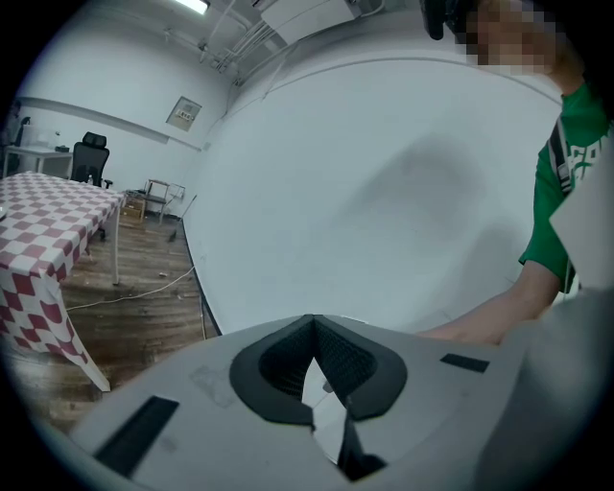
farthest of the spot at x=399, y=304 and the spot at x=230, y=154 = the spot at x=230, y=154
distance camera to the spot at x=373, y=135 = 452 mm
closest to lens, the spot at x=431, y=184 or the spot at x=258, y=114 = the spot at x=431, y=184
